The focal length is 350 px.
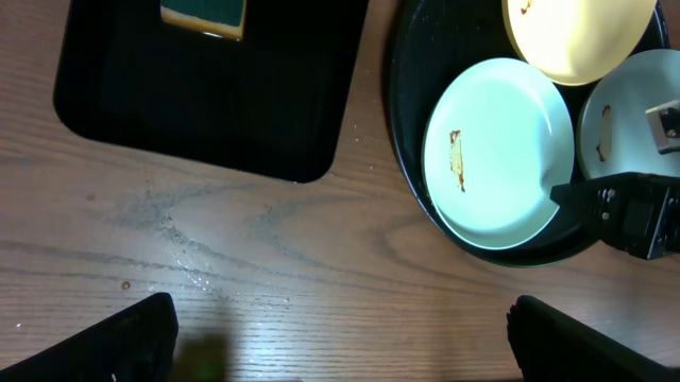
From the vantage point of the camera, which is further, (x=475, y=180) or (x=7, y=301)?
(x=475, y=180)

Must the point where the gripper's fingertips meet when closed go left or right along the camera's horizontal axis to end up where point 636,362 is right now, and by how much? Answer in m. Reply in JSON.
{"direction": "right", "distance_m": 0.052}

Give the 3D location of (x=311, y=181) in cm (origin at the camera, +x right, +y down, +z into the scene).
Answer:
(-2.7, -0.9, 30.4)

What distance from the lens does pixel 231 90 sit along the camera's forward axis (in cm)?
27.7

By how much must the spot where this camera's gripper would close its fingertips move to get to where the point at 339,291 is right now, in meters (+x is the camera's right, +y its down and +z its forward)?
(-0.002, 0.060, 0.229)

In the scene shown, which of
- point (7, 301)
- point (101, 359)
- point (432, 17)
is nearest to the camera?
point (101, 359)

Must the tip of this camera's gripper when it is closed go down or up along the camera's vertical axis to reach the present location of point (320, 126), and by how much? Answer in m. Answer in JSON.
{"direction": "up", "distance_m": 0.091}

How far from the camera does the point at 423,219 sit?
1.125 ft

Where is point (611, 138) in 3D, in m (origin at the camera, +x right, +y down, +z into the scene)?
(0.308, -0.062, 0.392)

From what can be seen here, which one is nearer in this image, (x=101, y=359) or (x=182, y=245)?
(x=101, y=359)

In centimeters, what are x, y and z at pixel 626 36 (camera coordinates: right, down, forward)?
(29.7, -16.3, 35.8)

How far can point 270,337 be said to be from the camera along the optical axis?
12.18 inches

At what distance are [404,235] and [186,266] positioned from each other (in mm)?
198

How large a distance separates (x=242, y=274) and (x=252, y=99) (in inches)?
5.83

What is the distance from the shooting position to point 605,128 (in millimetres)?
388

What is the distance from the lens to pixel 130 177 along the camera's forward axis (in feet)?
0.862

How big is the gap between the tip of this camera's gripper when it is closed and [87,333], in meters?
0.057

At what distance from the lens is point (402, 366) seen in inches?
13.96

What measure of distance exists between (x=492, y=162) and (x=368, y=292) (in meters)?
0.183

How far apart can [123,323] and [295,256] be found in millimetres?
236

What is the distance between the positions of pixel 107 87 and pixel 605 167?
0.496 m

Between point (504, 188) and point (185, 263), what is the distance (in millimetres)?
316

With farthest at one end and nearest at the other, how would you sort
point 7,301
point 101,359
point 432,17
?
point 432,17 → point 7,301 → point 101,359

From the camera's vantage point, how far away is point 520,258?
367 millimetres

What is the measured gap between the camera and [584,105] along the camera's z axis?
1.232 feet

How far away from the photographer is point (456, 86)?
32.0 centimetres

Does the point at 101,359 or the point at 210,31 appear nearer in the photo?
the point at 101,359
